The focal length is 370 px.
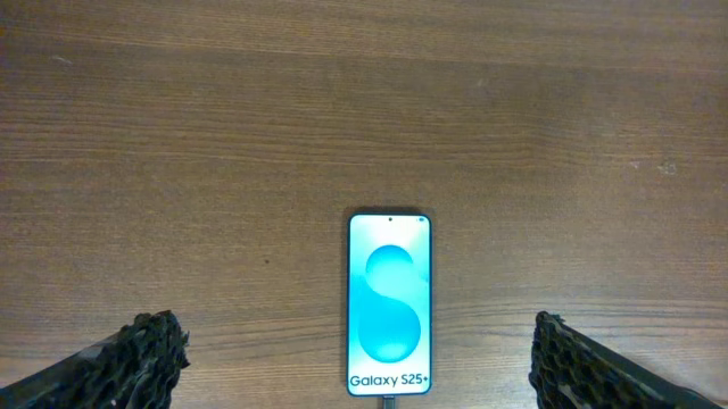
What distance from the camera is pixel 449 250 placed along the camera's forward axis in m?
0.346

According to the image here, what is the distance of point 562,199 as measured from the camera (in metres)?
0.366

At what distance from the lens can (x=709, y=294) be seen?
37.7 centimetres

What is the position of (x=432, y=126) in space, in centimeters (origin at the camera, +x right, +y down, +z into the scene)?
(6.5, -7.6, 35.5)

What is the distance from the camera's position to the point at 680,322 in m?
0.370

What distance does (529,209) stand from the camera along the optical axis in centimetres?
36.0

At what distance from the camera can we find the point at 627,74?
389 mm

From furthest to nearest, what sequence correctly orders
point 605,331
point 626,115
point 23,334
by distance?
point 626,115 > point 605,331 > point 23,334

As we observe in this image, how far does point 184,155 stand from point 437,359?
292mm

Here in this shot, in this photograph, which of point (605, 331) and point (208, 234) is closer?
point (208, 234)

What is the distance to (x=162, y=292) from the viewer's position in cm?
31.2

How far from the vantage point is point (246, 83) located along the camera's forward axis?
0.336 meters

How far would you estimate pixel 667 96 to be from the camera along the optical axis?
393 millimetres

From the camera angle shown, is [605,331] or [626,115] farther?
[626,115]

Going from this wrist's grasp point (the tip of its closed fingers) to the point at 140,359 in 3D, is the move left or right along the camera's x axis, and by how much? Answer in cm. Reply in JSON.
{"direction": "left", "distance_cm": 4.6}

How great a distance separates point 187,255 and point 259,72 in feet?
0.579

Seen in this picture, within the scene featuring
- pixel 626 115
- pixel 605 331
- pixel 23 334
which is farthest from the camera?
pixel 626 115

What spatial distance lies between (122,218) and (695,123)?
57.8cm

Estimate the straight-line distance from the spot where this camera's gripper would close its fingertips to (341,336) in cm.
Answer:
24.7

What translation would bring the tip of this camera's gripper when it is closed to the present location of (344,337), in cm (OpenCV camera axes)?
(-1.7, 8.4, 23.2)

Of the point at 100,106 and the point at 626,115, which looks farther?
the point at 626,115

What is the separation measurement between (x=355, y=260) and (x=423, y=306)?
7.3cm

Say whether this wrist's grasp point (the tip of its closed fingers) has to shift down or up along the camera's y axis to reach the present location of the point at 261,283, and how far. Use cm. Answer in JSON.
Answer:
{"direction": "down", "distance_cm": 3.5}

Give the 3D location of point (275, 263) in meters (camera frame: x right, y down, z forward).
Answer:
(-0.078, 0.051, 0.326)

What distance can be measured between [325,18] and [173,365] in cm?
34.1

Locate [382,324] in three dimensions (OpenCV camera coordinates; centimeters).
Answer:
(1.6, 10.4, 32.3)

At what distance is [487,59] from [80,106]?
14.89 inches
